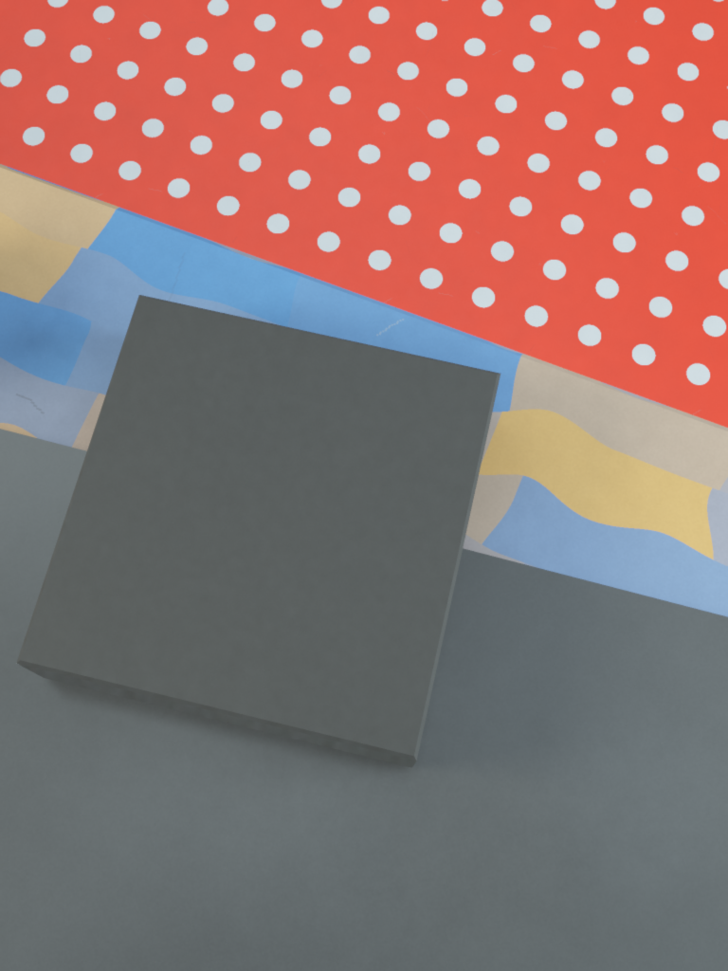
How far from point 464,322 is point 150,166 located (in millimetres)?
380

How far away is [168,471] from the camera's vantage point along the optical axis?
26.2 cm

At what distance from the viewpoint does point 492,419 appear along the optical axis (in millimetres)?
293

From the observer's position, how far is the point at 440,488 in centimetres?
26.1

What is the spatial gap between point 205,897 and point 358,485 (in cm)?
10.1

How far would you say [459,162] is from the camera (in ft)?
3.96

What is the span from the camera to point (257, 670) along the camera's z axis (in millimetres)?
248

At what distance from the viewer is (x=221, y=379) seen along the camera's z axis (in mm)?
269

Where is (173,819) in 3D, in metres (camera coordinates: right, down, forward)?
(-0.044, 0.078, 0.261)

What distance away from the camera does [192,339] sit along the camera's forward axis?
10.73 inches

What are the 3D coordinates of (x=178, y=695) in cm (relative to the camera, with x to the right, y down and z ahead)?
(-4.1, 4.6, 24.6)

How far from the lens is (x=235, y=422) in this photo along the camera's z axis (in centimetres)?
26.6

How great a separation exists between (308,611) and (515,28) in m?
1.16

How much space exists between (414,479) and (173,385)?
62mm

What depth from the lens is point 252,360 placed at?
27.1 centimetres

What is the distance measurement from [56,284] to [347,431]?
0.322 ft

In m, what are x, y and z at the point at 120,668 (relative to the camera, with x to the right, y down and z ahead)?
(-0.054, 0.040, 0.248)

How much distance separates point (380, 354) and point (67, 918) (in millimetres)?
149
